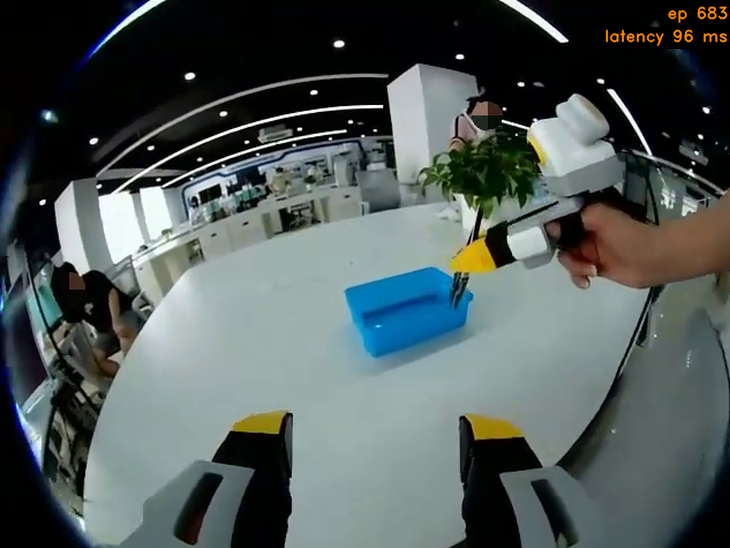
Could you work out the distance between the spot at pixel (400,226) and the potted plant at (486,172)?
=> approx. 38.4 centimetres
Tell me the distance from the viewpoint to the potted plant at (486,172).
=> approx. 58.0 centimetres
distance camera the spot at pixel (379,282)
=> approx. 40.9 centimetres
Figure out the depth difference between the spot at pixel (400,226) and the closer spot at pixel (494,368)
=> approx. 62.3 centimetres
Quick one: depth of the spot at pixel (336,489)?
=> approx. 16.1 centimetres
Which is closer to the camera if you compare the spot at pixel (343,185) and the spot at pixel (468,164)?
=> the spot at pixel (468,164)
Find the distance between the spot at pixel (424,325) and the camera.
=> approx. 32.5 centimetres
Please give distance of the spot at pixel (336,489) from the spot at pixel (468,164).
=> approx. 79.2 centimetres
